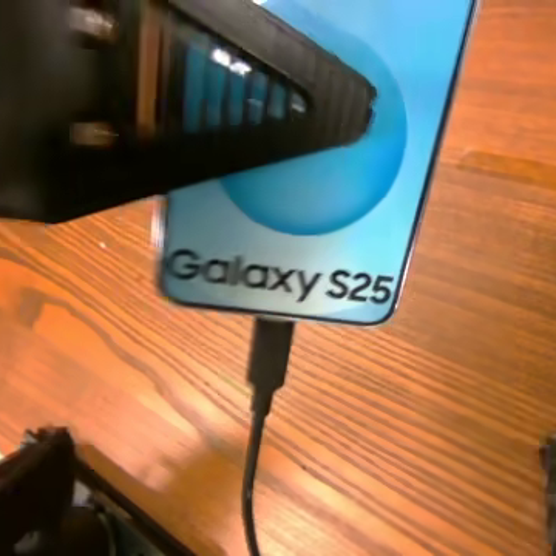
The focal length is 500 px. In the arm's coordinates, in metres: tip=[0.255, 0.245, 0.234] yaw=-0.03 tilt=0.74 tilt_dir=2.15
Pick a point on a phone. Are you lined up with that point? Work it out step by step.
Phone: pixel (288, 237)
Spot straight below the gripper: (496, 388)
Error right in the image ~ -0.023 m
Error up in the image ~ 0.052 m
Image right, in the arm's axes = (cos(yaw), sin(yaw)) = (cos(-0.03), sin(-0.03)) = (1.000, -0.030)
Image up, in the arm's axes = (-sin(yaw), cos(yaw)) = (0.030, 1.000)
Move = error right * image right + error up * image up = -0.023 * (1.000, -0.030) + 0.052 * (0.030, 1.000) = (-0.021, 0.053) m
New position = tip + move = (0.255, 0.245) + (-0.021, 0.053) = (0.234, 0.298) m
Distance to move = sqrt((-0.021)**2 + 0.053**2) = 0.057 m
Lined up (within 0.02 m)? 0.057 >= 0.02, so no
